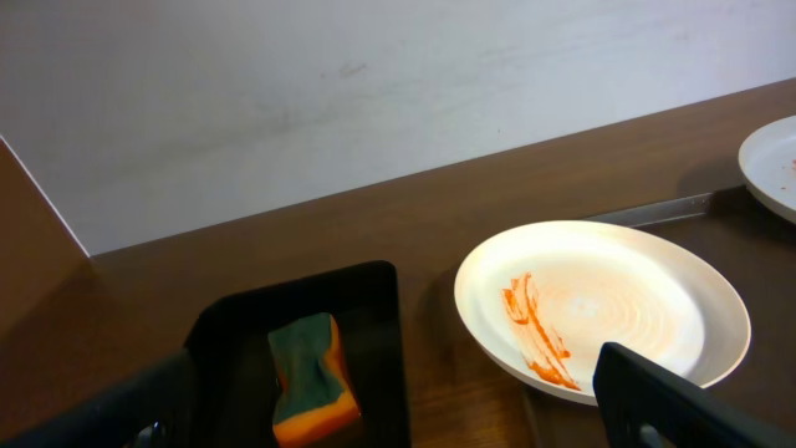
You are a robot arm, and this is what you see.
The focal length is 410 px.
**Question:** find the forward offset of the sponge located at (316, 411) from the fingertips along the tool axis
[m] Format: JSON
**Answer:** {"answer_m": 0.114}

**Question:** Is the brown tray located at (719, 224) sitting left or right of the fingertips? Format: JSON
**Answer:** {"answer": "right"}

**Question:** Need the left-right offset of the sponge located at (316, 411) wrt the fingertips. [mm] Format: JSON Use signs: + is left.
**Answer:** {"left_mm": 54}

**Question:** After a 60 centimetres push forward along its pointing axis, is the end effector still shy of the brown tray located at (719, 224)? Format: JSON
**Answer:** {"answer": false}

